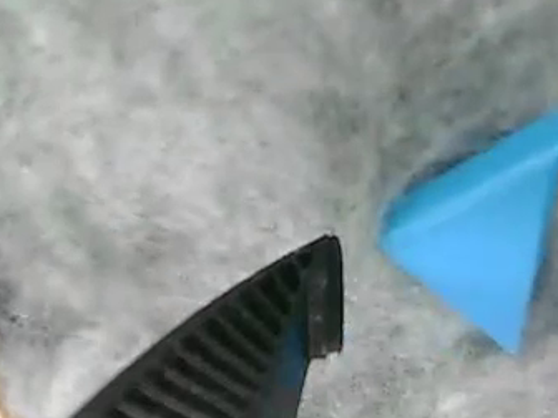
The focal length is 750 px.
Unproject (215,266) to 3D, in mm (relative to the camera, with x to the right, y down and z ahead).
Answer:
(-11, 10, 134)

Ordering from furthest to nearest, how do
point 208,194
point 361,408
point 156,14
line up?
point 361,408 > point 208,194 > point 156,14

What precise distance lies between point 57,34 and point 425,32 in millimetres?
51

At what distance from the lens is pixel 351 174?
115mm

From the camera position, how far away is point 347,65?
0.336 feet

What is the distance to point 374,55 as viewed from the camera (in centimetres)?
10.0

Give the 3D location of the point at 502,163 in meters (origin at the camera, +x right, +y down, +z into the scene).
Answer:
(0.032, -0.006, 0.104)

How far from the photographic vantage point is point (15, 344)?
15.8 centimetres

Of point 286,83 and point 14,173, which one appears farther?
point 14,173

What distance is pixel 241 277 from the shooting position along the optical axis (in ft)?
0.443

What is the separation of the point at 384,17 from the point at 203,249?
55 millimetres

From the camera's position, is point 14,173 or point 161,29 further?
point 14,173

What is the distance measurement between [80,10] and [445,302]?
7.5 centimetres

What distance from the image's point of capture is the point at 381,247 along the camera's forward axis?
0.123 meters

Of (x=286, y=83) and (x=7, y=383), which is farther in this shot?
(x=7, y=383)

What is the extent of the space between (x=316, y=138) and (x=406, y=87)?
0.054ft

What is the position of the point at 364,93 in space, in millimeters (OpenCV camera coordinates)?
(12, -16, 105)

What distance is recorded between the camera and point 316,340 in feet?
0.382

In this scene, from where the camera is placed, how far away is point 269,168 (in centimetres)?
11.7

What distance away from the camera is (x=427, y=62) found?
100mm

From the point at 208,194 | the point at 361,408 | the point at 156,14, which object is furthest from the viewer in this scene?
the point at 361,408

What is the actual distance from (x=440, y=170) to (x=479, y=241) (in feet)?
0.040

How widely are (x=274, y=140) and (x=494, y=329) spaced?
4.9 cm
